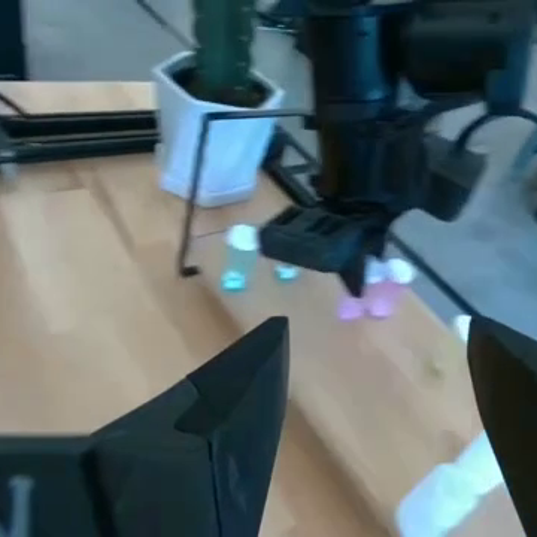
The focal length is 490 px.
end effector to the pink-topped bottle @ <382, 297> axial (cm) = 33.4
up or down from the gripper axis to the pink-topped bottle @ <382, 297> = down
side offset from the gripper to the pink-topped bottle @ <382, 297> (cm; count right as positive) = 4.3
